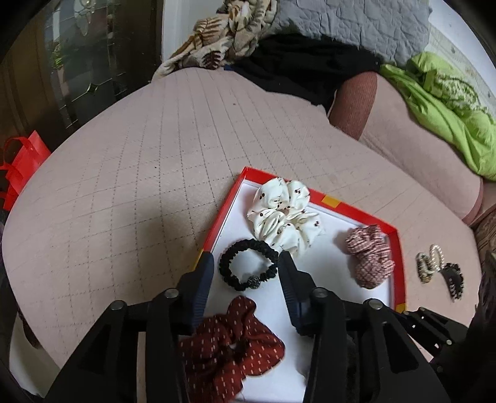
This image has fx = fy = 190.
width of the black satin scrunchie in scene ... 6 cm.
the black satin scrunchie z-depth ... 19 cm.
